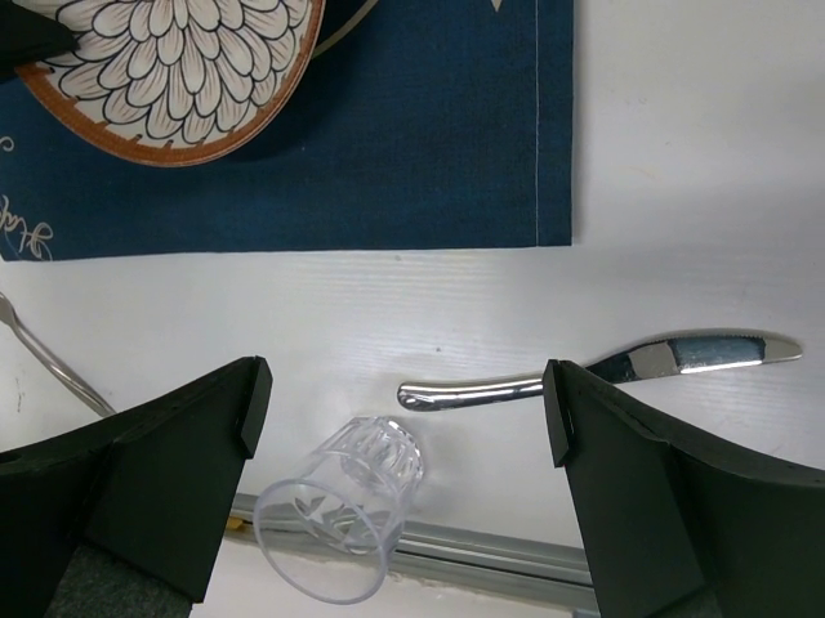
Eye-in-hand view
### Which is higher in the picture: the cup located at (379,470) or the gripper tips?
the gripper tips

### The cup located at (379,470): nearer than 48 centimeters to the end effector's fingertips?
yep

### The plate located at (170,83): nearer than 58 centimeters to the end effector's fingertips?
yep

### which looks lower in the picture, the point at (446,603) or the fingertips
the point at (446,603)

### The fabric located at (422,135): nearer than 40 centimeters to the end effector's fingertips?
yep

